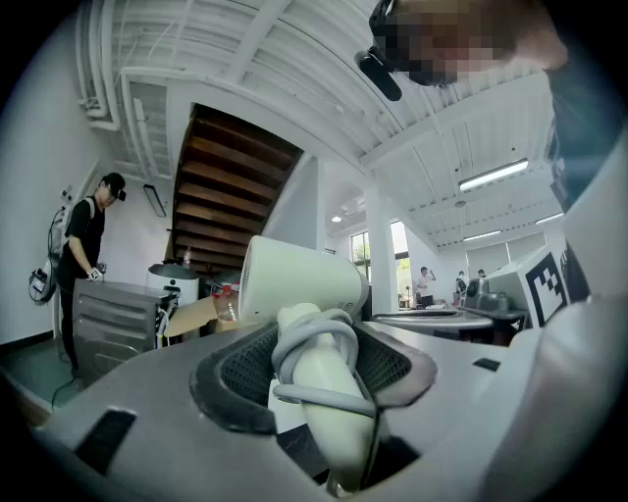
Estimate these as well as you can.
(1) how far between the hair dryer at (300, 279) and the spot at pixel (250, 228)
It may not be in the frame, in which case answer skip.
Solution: 2.16 metres
